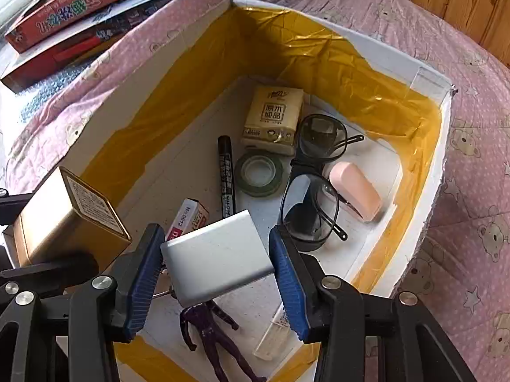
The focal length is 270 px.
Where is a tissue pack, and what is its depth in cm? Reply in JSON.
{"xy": [273, 120], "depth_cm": 26.6}
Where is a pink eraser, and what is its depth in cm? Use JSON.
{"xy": [355, 189], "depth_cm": 20.6}
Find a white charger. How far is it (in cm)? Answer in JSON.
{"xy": [216, 265], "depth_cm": 10.4}
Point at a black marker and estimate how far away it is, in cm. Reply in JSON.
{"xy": [226, 174], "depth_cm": 26.3}
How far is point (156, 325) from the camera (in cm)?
21.7
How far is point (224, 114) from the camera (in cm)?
30.8
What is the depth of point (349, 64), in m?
0.211
